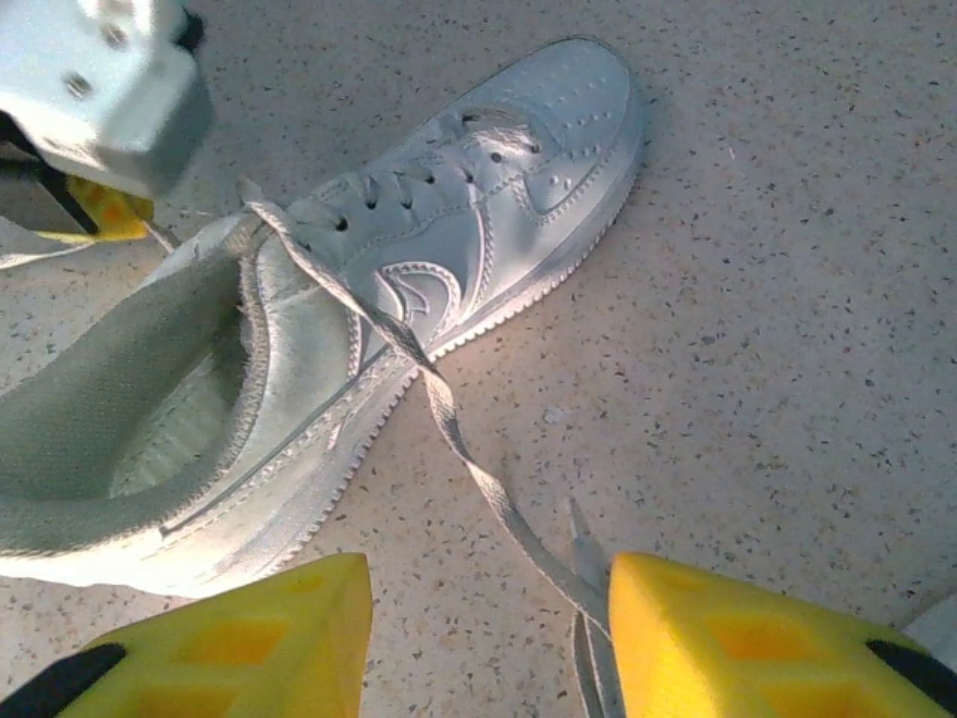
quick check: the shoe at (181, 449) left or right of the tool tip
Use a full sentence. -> Compared with the jaws, the shoe at (181, 449) is off to the left.
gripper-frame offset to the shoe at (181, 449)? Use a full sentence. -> The fingertips will meet the shoe at (181, 449) after a gripper-frame move of 8.9 cm left, 2.5 cm down and 7.3 cm forward.
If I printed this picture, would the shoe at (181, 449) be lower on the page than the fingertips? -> No.
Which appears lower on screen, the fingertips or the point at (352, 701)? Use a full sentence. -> The point at (352, 701) is lower in the image.
